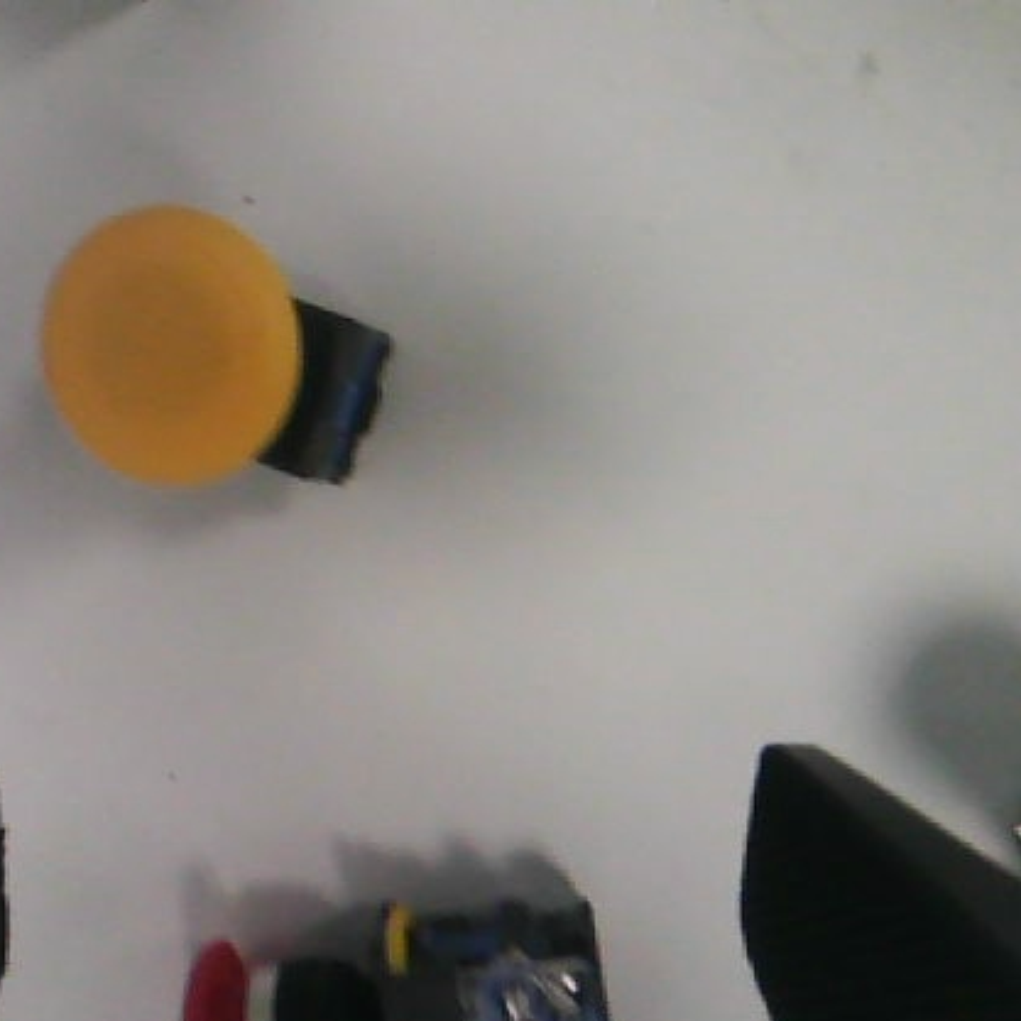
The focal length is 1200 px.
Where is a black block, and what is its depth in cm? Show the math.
Location: (329, 395)
Endpoints: (309, 477), (346, 318)
Apparent size = √((346 - 309)² + (477 - 318)²) = 163 px
Actual size ≈ 2.9 cm
Depth = focal length × actual size / apparent size = 1200 × 2.9 / 163 = 21.3 cm
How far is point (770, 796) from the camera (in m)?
0.107
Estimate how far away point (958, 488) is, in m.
0.219
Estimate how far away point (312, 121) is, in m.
0.238
